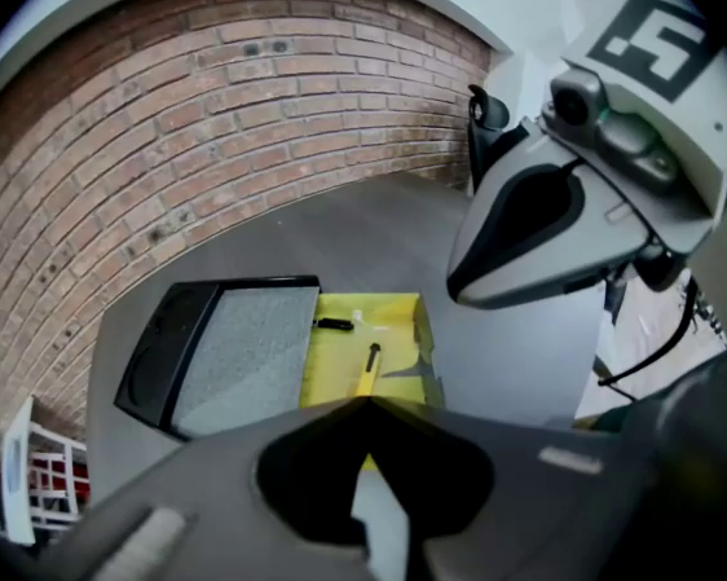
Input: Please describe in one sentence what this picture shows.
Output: The picture shows a gripper reaching towards an open yellow box containing small items on a grey table, with a second robotic gripper at the upper right and a brick wall behind.
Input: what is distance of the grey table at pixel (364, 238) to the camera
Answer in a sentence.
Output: The camera is 42.0 cm from the grey table at pixel (364, 238).
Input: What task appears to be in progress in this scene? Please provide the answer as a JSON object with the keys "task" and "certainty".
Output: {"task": "handling small objects in an open box with a robotic gripper", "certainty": "moderate"}
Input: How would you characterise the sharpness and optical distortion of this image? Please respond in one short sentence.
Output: The image is somewhat soft and shows strong wide-angle distortion that makes straight lines appear curved.
